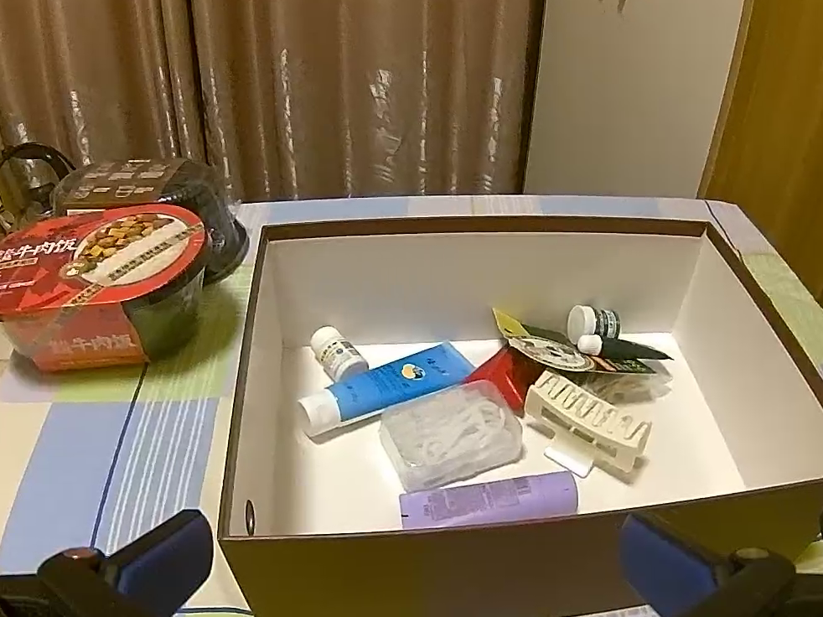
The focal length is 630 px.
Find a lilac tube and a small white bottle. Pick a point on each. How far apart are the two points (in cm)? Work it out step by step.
Lilac tube: pixel (487, 500), depth ≈ 37.7 cm
Small white bottle: pixel (335, 348), depth ≈ 46.1 cm
Difference in the image plane ≈ 14.1 cm
Depth difference = 46.1 - 37.7 = 8.4 cm
Straight-line distance = √(difference in the image plane² + depth difference²) = √(14.1² + 8.4²) = 16.4 cm
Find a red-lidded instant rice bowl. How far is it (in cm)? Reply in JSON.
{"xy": [88, 290], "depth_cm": 40.1}
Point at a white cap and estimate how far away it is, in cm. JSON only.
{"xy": [321, 412], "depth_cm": 41.9}
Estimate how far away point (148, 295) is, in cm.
40.5
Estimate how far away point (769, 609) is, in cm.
7.6
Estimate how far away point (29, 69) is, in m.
1.188
